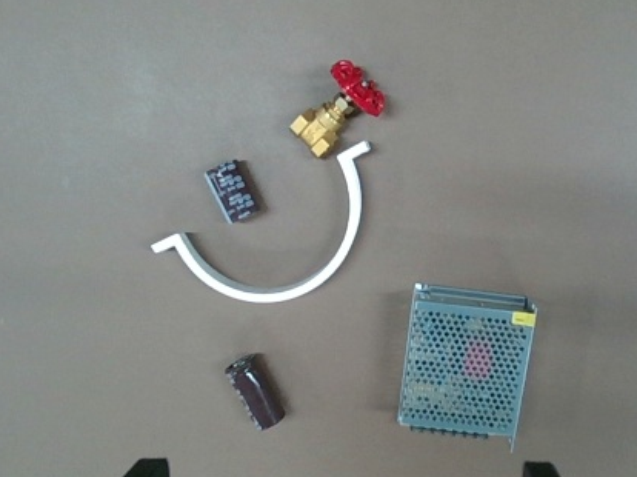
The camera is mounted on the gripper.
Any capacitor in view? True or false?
true
